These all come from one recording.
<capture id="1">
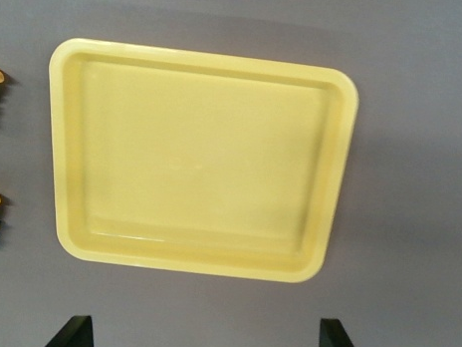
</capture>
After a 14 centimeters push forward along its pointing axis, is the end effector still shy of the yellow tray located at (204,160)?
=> Yes.
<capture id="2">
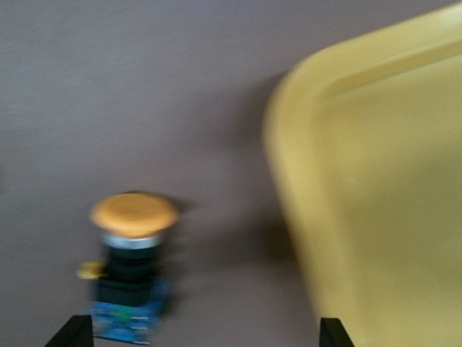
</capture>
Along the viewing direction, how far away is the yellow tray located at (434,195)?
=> 21.2 centimeters.
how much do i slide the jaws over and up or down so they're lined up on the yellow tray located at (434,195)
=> 12.1 centimeters right, then 4.9 centimeters up.
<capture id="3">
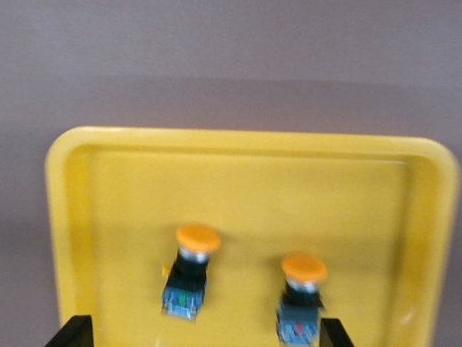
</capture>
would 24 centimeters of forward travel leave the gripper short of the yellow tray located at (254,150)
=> No.
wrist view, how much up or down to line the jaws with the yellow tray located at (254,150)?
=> 7.1 centimeters up.
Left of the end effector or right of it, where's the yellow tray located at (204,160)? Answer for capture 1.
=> Left.
